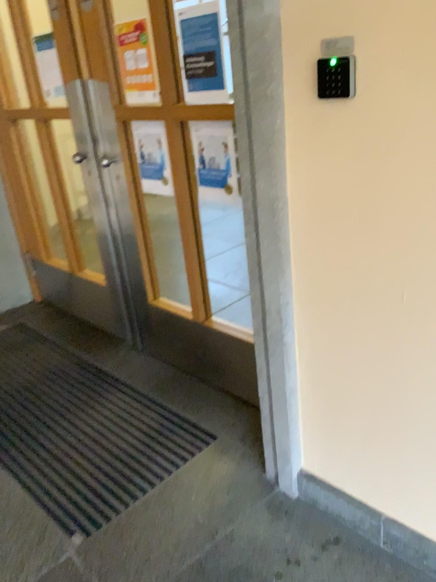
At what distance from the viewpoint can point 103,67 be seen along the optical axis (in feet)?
6.95

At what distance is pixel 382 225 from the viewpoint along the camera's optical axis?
1201mm

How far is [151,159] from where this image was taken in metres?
2.13

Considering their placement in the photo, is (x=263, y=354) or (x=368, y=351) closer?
(x=368, y=351)

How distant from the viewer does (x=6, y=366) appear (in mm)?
2754

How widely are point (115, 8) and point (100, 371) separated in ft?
5.35

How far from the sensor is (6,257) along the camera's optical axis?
3310 mm

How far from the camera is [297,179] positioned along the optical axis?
1.32 metres

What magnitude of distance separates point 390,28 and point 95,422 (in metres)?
1.83

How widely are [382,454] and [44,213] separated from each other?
2515 millimetres

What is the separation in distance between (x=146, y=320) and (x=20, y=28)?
1.55 meters

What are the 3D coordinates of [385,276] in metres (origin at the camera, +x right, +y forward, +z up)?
(0.40, 1.24, 0.03)

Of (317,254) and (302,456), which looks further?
(302,456)

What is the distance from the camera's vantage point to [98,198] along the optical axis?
2.43 meters

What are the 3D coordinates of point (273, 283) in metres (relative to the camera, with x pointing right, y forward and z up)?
(0.16, 1.50, 0.02)

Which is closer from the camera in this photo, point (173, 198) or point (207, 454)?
point (207, 454)

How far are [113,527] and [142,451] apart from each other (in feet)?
1.17

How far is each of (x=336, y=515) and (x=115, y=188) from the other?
5.30ft

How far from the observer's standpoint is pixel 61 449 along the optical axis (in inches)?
82.2

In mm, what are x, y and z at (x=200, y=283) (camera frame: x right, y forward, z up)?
(-74, 2182, 30)

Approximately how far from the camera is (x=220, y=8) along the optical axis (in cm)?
165

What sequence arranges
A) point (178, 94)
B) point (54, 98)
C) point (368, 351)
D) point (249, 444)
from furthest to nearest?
1. point (54, 98)
2. point (249, 444)
3. point (178, 94)
4. point (368, 351)

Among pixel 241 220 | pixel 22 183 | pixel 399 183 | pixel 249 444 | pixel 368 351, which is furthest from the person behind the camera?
pixel 22 183
